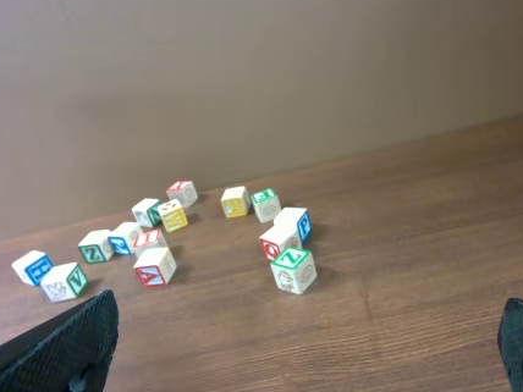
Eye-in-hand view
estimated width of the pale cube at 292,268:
47 mm.
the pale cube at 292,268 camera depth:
371 mm.
